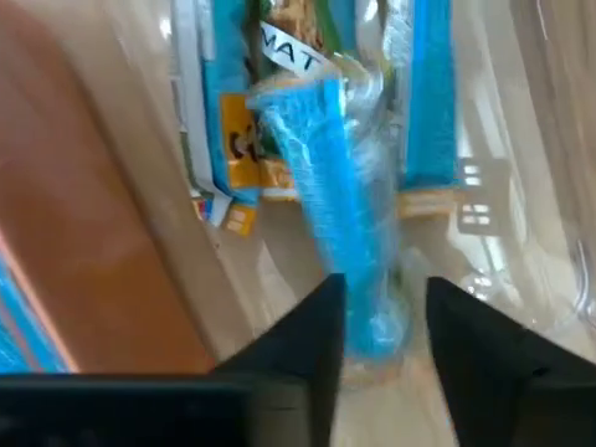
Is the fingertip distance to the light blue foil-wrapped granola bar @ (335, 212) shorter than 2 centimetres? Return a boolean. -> false
